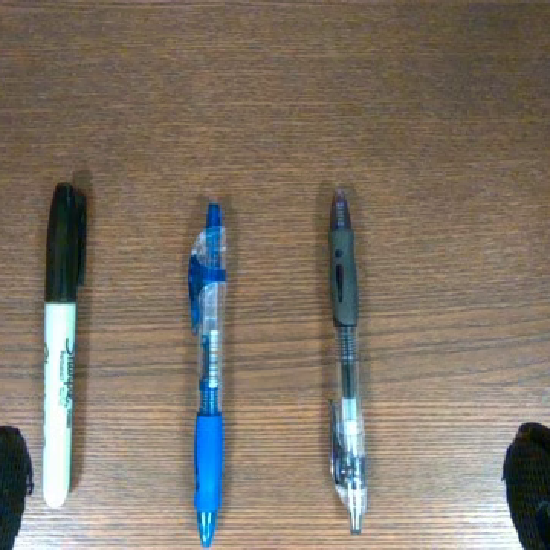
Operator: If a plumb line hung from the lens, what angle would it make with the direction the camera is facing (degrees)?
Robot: 1
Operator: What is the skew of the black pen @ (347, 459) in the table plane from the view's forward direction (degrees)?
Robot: 3
